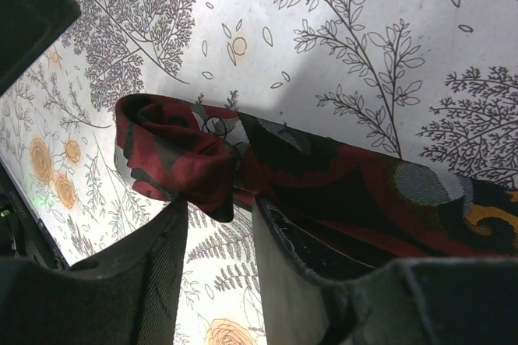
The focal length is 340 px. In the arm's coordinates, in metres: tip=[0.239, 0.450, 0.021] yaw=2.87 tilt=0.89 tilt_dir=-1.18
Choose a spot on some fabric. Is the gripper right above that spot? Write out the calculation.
Fabric: pixel (199, 152)
Going straight down, the gripper lands at: (230, 199)
Offset right in the picture ≈ -0.002 m
Offset up in the picture ≈ 0.024 m
Picture right, in the arm's axes = (cos(yaw), sin(yaw)) = (cos(2.87), sin(2.87)) = (-0.963, 0.268)
Picture up, in the arm's axes = (-sin(yaw), cos(yaw)) = (-0.268, -0.963)
Move = offset right × picture right + offset up × picture up = -0.002 × (-0.963, 0.268) + 0.024 × (-0.268, -0.963) = (-0.005, -0.024) m
New position = tip + move = (0.239, 0.450) + (-0.005, -0.024) = (0.234, 0.426) m
Distance to move = √((-0.005)² + (-0.024)²) = 0.025 m
Lined up (within 0.02 m)? 0.025 ≥ 0.02, so no
